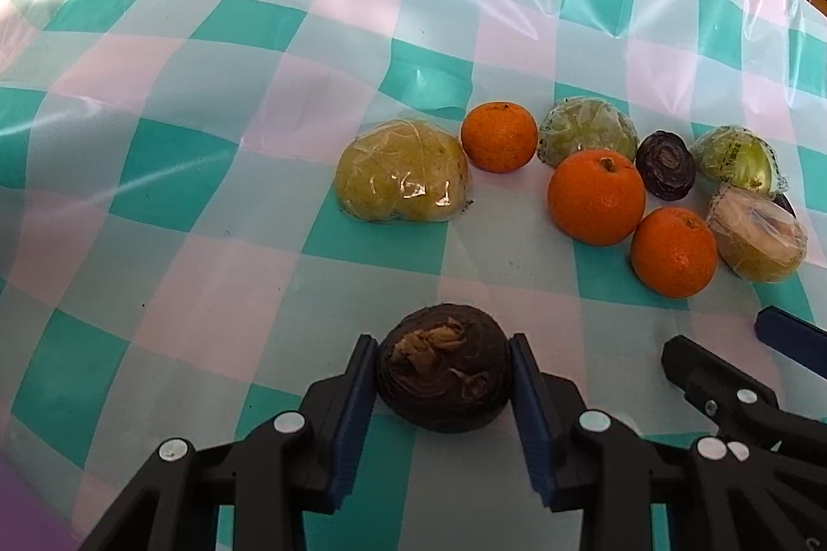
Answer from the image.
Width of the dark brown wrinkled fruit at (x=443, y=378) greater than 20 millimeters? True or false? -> true
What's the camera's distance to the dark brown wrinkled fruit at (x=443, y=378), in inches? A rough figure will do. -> approximately 4 inches
